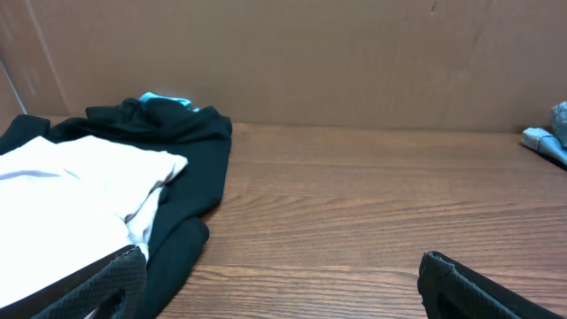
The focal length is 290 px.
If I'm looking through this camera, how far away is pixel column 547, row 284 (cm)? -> I'd say 29.6 centimetres.
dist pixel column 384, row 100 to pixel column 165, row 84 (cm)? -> About 45.1 centimetres, straight-line.
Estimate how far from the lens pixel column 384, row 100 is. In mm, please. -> Close to 600 millimetres.
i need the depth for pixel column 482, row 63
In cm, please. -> Roughly 56.1 centimetres.
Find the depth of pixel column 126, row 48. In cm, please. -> Pixel column 126, row 48 sits about 54.0 centimetres away.
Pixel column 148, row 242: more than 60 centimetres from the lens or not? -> No
